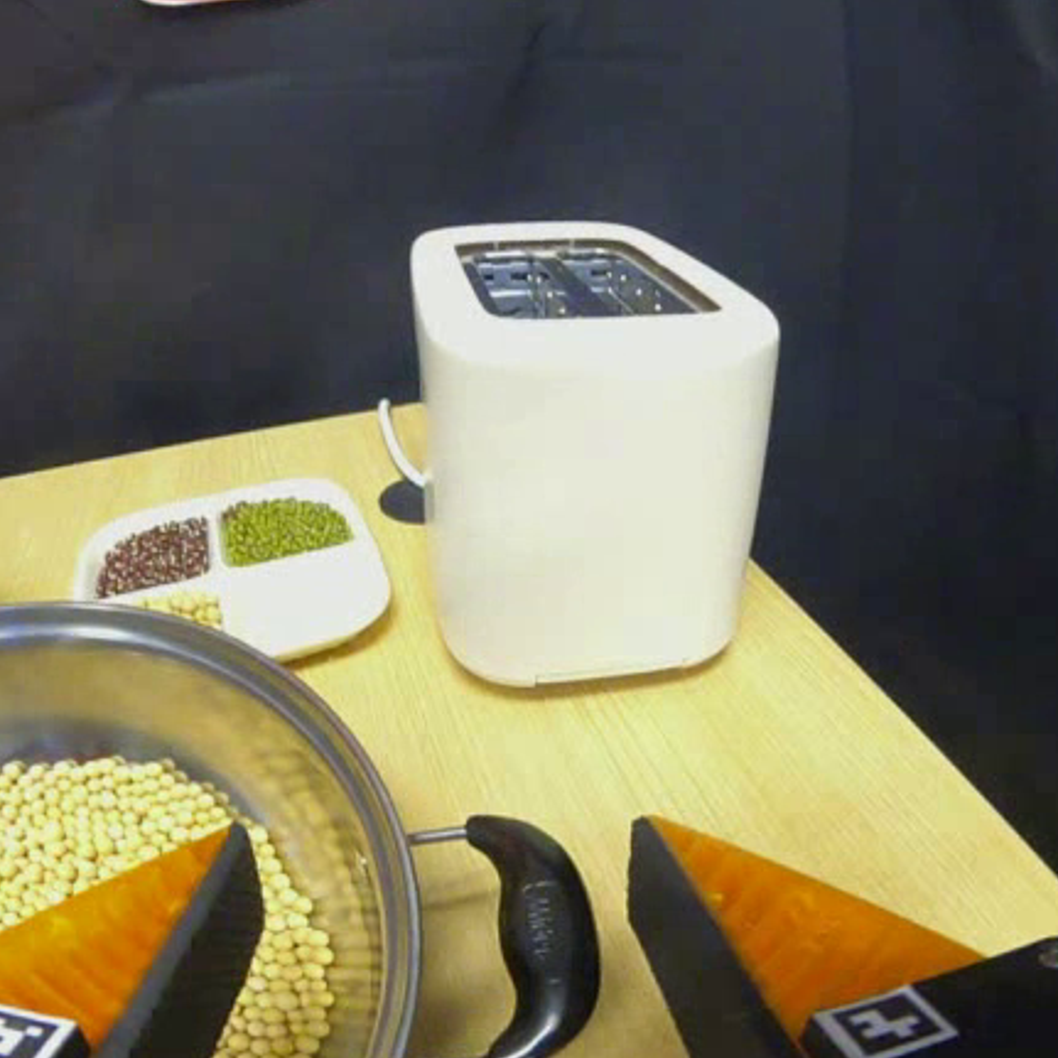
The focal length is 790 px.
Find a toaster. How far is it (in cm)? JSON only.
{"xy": [595, 347], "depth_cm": 21.7}
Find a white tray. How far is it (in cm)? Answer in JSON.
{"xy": [300, 597], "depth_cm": 33.8}
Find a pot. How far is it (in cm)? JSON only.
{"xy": [72, 678], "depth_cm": 24.4}
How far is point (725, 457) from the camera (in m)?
0.233
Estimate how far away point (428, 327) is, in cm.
24.4
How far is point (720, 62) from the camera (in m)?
0.525
